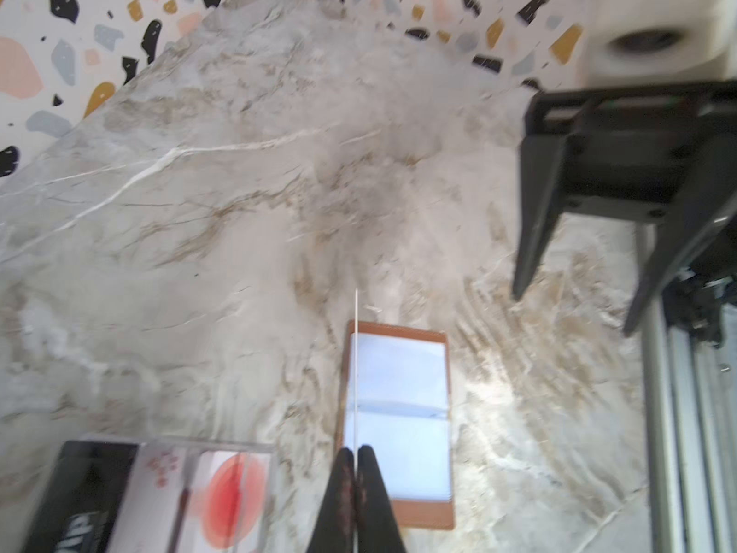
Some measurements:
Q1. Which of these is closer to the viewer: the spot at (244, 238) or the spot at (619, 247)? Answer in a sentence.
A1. The spot at (244, 238) is closest.

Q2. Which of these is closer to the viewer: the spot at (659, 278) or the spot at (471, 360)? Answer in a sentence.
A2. The spot at (659, 278) is closest.

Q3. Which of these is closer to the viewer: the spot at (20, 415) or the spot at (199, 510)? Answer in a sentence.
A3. The spot at (199, 510) is closest.

